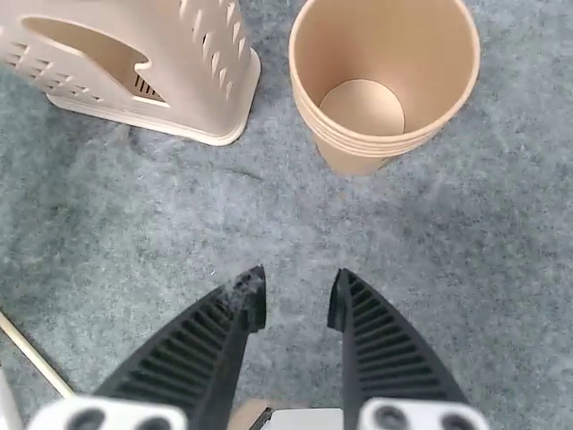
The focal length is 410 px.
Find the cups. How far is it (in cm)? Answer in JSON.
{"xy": [385, 81], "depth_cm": 25.4}
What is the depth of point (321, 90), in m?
0.252
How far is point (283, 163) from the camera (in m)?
0.266
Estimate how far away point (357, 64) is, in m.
0.243
